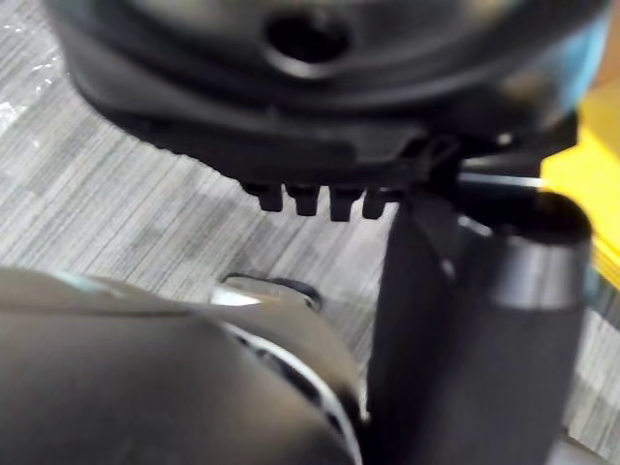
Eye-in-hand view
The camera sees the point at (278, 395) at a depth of 6.4 centimeters.
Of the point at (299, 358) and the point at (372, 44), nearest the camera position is the point at (372, 44).
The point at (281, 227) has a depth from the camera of 58.8 centimeters.
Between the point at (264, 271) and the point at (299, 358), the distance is 50.3 centimeters.
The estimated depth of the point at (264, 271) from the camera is 58.1 centimeters.
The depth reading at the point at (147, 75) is 4.4 centimeters.
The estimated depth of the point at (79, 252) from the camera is 54.2 centimeters.
